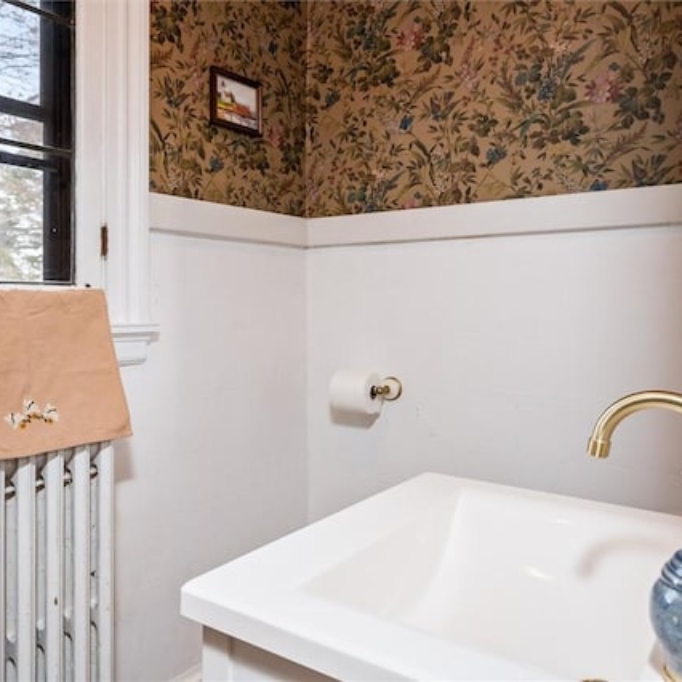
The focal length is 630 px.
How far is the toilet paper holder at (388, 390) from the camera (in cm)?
177.1
